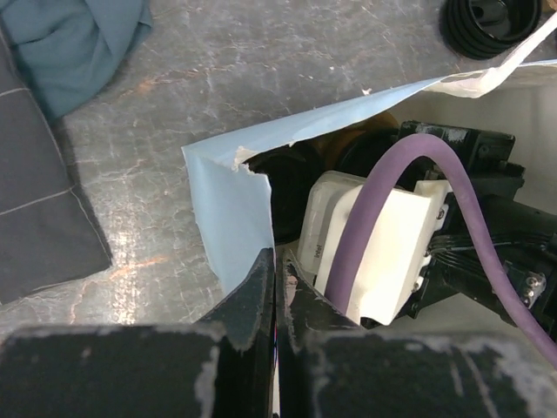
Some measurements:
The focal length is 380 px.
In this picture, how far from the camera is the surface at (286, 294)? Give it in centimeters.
around 9.7 centimeters
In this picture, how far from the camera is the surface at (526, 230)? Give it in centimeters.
around 17.2 centimeters
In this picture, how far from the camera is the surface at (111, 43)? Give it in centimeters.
around 31.9 centimeters
